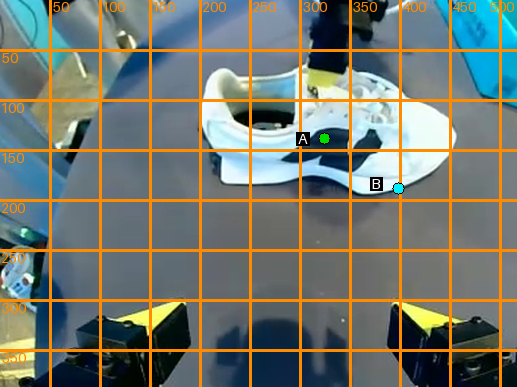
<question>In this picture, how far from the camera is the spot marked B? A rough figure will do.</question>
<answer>Close to 301 mm.</answer>
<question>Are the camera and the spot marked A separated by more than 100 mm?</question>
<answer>yes</answer>
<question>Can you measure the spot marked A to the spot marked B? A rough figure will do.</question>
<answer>My estimate is 124 mm.</answer>
